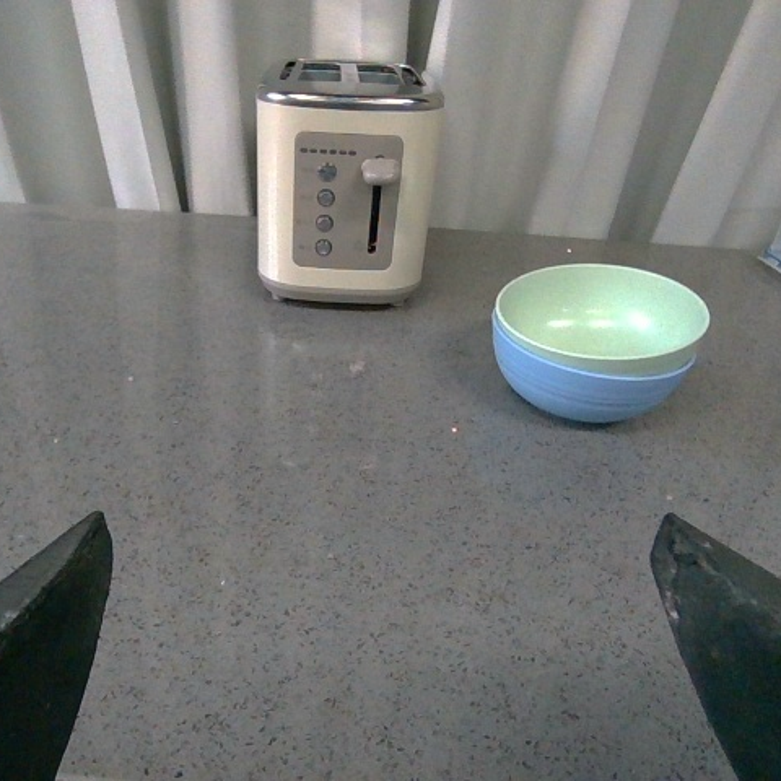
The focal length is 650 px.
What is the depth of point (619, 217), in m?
0.785
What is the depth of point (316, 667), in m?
0.285
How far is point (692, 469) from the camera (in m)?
0.409
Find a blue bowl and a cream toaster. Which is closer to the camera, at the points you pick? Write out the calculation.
Blue bowl: pixel (567, 391), depth ~ 41.6 cm
Cream toaster: pixel (350, 129), depth ~ 49.5 cm
Comparison: 41.6 < 49.5
Closer to the camera: blue bowl
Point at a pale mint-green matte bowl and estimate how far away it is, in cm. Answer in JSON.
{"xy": [620, 321], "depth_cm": 49.7}
